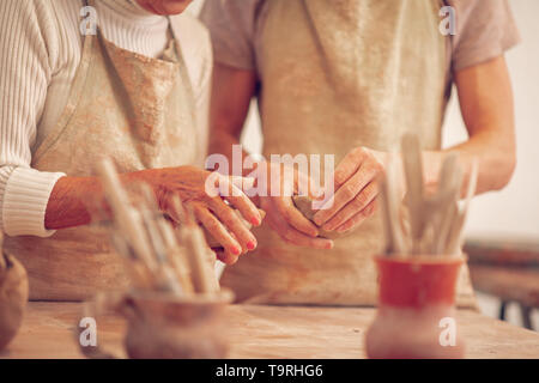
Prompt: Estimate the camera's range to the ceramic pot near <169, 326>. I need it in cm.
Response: about 90.8 cm

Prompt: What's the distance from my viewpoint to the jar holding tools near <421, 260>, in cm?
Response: about 94.1 cm

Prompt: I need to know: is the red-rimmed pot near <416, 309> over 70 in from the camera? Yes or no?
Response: no

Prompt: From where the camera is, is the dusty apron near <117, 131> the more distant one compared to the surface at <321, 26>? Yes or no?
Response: no

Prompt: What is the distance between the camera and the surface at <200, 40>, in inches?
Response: about 69.2 in

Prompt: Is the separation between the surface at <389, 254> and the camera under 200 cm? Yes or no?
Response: yes

